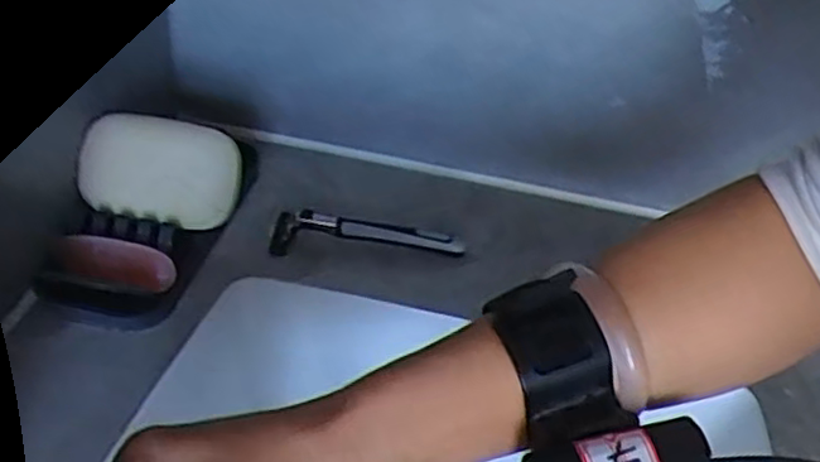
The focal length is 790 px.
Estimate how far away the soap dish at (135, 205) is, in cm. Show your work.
Edge pixels: (181, 119), (112, 326)
Real size: about 12.6 cm
Apparent size = sqrt((181 - 112)^2 + (326 - 119)^2) = 218 px
Distance = focal length * real size / apparent size = 790 * 12.6 / 218 = 45.7 cm
